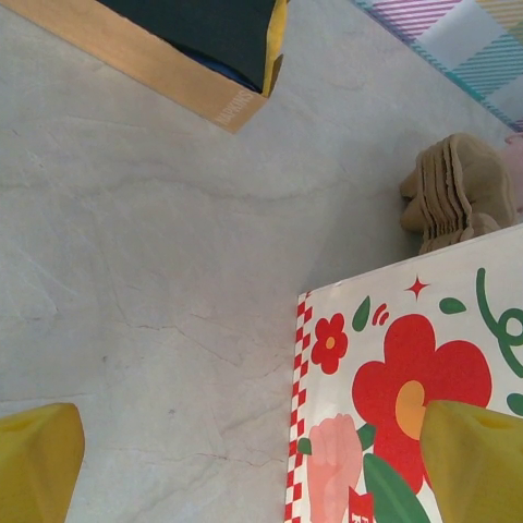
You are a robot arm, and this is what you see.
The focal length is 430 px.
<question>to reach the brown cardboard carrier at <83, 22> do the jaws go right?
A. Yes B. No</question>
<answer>B</answer>
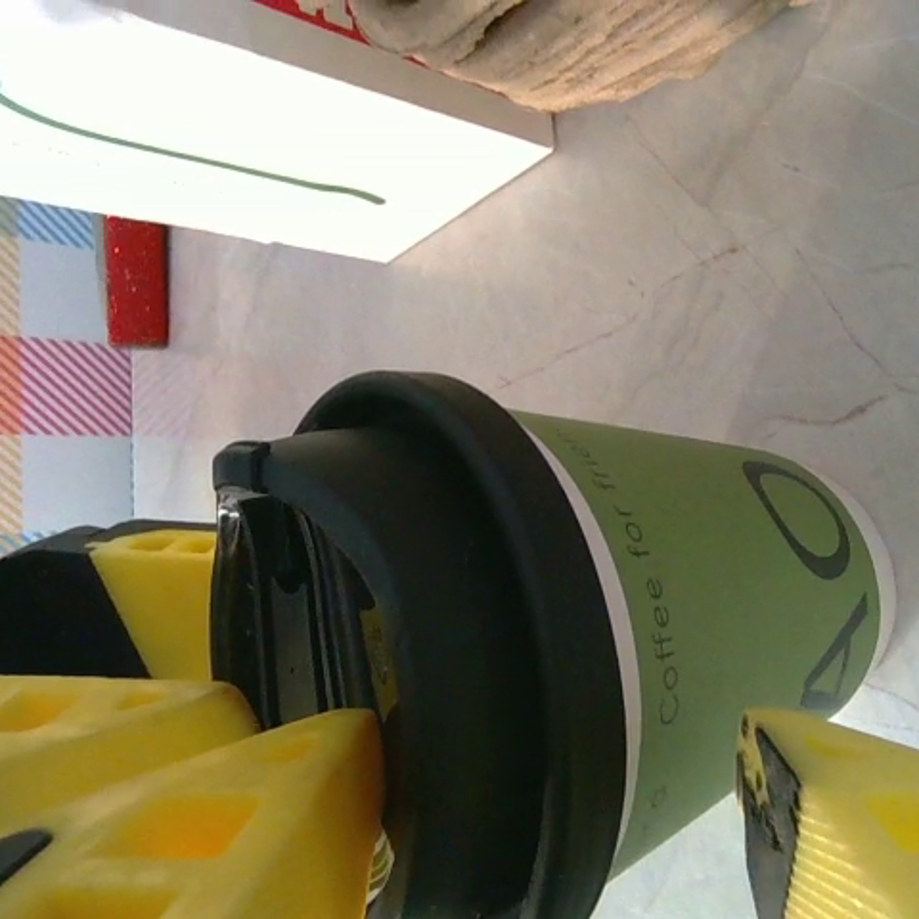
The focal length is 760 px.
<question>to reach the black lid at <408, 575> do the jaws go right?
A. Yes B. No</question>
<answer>B</answer>
